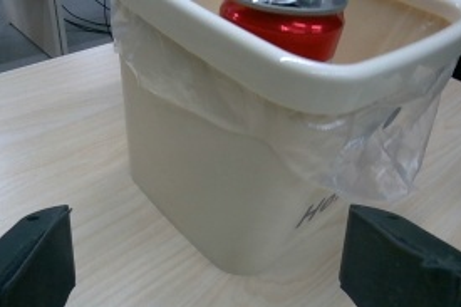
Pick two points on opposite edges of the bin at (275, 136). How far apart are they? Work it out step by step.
Actual size ≈ 18.4 cm
Edge pixels: (128, 137), (426, 137)
Apparent size = 426 - 128 = 298 px
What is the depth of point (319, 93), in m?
0.130
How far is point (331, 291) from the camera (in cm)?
24.1
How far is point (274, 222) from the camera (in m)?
0.201
